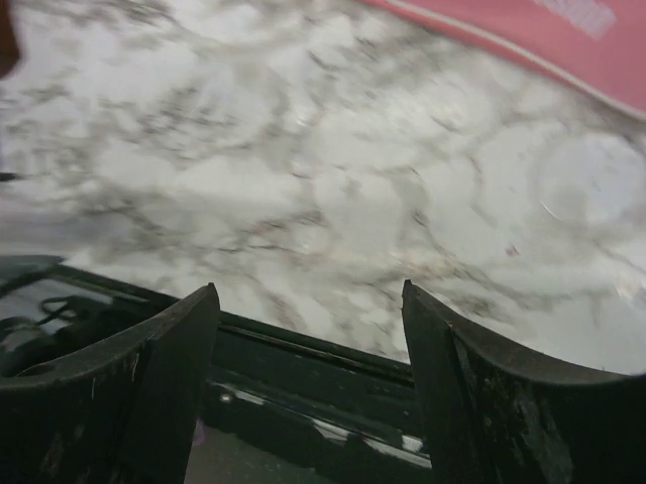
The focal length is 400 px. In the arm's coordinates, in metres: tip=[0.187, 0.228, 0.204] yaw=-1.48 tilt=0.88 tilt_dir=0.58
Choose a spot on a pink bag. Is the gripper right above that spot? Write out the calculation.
Pink bag: at (586, 42)
Spot straight below the gripper: (432, 243)
Gap right in the image ≈ 0.091 m
Gap up in the image ≈ 0.122 m
Image right, in the arm's axes = (cos(yaw), sin(yaw)) = (cos(-1.48), sin(-1.48)) = (0.091, -0.996)
Image up, in the arm's axes = (-sin(yaw), cos(yaw)) = (0.996, 0.091)
Move = gap right * image right + gap up * image up = 0.091 * (0.091, -0.996) + 0.122 * (0.996, 0.091) = (0.130, -0.080) m
Goal = tip + move = (0.187, 0.228) + (0.130, -0.080) = (0.317, 0.148) m
Length of the move = sqrt(0.130^2 + (-0.080)^2) = 0.153 m
Lined up (within 0.02 m)? 0.153 >= 0.02, so no
